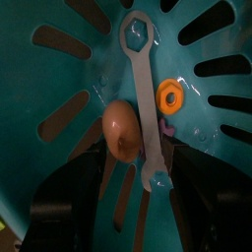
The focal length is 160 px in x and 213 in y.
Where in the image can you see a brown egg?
(120, 130)

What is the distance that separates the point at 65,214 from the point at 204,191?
0.069 m

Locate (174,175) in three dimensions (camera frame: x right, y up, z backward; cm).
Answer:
(3.7, -3.0, -12.1)

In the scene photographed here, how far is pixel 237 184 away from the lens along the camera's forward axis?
7.2cm

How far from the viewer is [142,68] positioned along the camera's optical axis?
0.555ft

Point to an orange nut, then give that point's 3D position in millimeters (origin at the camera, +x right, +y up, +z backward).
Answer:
[169,99], at (51, 23, -182)

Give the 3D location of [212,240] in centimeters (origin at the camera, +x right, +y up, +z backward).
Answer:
(4.2, -4.3, -7.6)

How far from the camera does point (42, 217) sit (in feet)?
0.229

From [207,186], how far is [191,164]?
0.015m

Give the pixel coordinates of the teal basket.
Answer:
(58, 79)

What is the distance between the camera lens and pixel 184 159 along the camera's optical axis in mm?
100

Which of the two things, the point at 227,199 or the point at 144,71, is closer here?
the point at 227,199

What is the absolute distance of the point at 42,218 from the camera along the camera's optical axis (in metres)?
0.070

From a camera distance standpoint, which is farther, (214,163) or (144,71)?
(144,71)

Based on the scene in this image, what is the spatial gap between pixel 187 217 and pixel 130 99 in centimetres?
11.7

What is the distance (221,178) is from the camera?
0.247 feet

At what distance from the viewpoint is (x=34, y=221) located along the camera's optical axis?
0.229ft

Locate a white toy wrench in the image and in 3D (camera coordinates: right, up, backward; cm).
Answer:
(146, 99), at (2.2, 2.2, -17.6)

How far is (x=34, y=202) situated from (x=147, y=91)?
0.440 ft

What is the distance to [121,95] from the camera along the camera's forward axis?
7.43 inches
